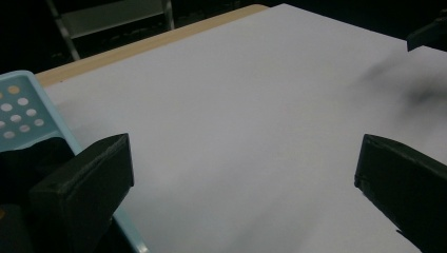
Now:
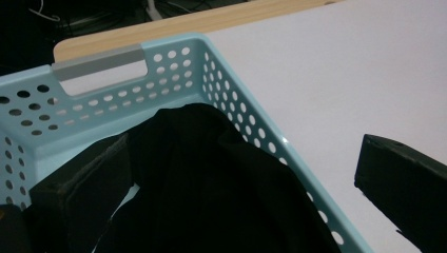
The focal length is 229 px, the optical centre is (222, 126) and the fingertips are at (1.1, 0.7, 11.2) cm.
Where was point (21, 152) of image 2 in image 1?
out of view
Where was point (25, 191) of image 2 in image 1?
out of view
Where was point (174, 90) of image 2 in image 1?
[21, 131]
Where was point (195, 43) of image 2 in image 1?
[22, 80]
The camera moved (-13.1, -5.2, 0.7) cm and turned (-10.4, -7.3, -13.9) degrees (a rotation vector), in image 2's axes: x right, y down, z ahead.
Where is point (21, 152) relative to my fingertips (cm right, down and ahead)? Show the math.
Same point in image 1: out of view, so can't triangulate
Depth by eye ≈ 22.2 cm
Right of the camera ≈ -19.7 cm
Down from the camera ≈ 2.6 cm
From the fingertips = (right, down, depth) - fingertips = (-19.7, 2.6, 22.2) - (1.1, 0.7, 11.2) = (-20.8, 1.9, 11.0) cm
Between the fingers? no
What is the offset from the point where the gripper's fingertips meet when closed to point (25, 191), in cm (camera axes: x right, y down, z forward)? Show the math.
Same point in image 1: out of view, so can't triangulate
Depth by eye ≈ 20.3 cm
Right of the camera ≈ -17.6 cm
Down from the camera ≈ 5.9 cm
From the fingertips = (right, down, depth) - fingertips = (-17.6, 5.9, 20.3) - (1.1, 0.7, 11.2) = (-18.7, 5.2, 9.1) cm
Between the fingers? no
